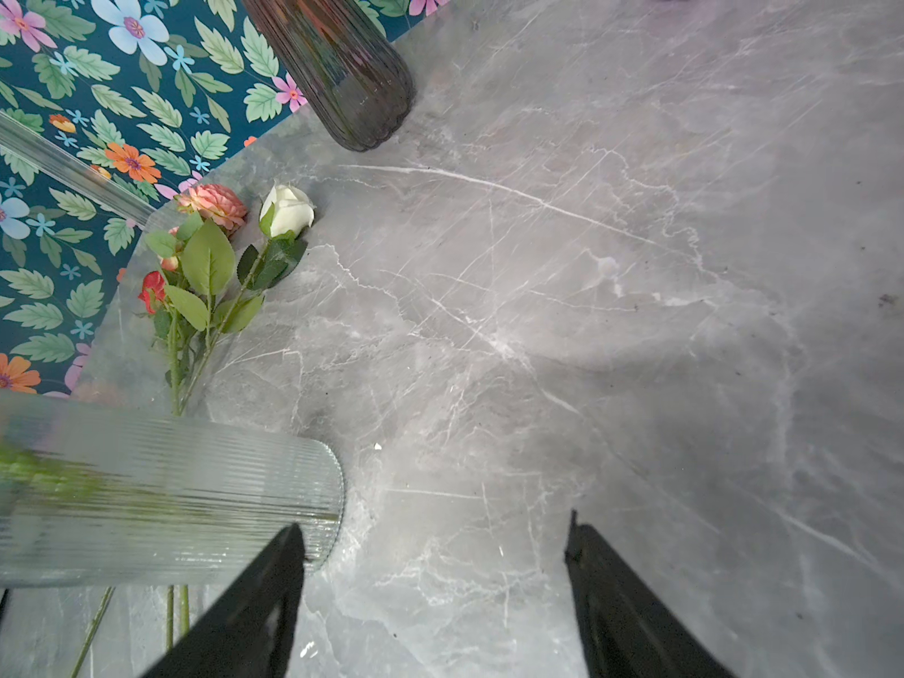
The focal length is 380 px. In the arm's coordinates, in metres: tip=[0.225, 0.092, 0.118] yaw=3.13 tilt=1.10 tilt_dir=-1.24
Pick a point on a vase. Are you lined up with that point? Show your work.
Vase: pixel (346, 66)
Going straight down, the gripper lands at: (560, 552)
Offset right in the picture ≈ -0.105 m
Offset up in the picture ≈ 0.358 m
Picture right, in the arm's axes = (cos(yaw), sin(yaw)) = (cos(3.13), sin(3.13)) = (-1.000, 0.012)
Picture up, in the arm's axes = (-sin(yaw), cos(yaw)) = (-0.012, -1.000)
Move = offset right * picture right + offset up * picture up = -0.105 * (-1.000, 0.012) + 0.358 * (-0.012, -1.000) = (0.101, -0.359) m
New position = tip + move = (0.225, 0.092) + (0.101, -0.359) = (0.326, -0.267) m
Distance to move = sqrt(0.101^2 + (-0.359)^2) = 0.373 m
Lined up (within 0.02 m)? 0.373 >= 0.02, so no
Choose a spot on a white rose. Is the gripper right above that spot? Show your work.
White rose: pixel (292, 217)
Going straight down, the gripper lands at: (560, 552)
Offset right in the picture ≈ -0.211 m
Offset up in the picture ≈ 0.283 m
Picture right, in the arm's axes = (cos(yaw), sin(yaw)) = (cos(3.13), sin(3.13)) = (-1.000, 0.012)
Picture up, in the arm's axes = (-sin(yaw), cos(yaw)) = (-0.012, -1.000)
Move = offset right * picture right + offset up * picture up = -0.211 * (-1.000, 0.012) + 0.283 * (-0.012, -1.000) = (0.208, -0.286) m
New position = tip + move = (0.225, 0.092) + (0.208, -0.286) = (0.433, -0.194) m
Distance to move = sqrt(0.208^2 + (-0.286)^2) = 0.354 m
Lined up (within 0.02 m)? 0.354 >= 0.02, so no
